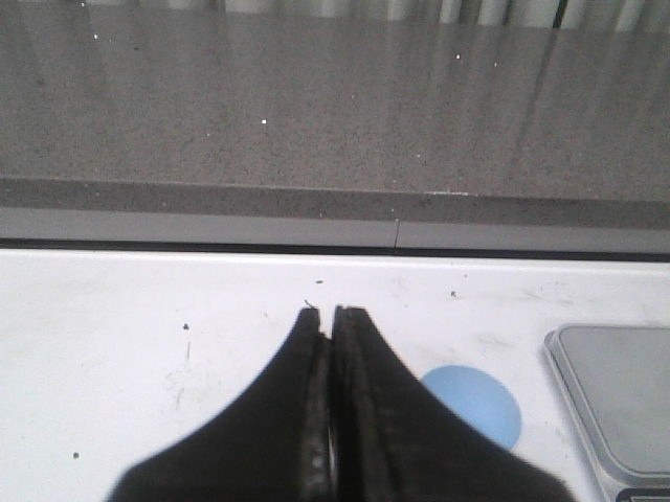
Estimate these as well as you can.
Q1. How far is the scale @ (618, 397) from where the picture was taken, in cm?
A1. About 41.8 centimeters

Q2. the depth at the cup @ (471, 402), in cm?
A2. About 37.7 centimeters

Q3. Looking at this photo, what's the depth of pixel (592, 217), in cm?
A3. About 56.7 centimeters

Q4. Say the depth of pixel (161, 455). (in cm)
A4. About 6.3 centimeters

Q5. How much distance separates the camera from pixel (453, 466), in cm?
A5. About 6.2 centimeters

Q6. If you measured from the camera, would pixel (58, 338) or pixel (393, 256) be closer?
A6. Pixel (58, 338)

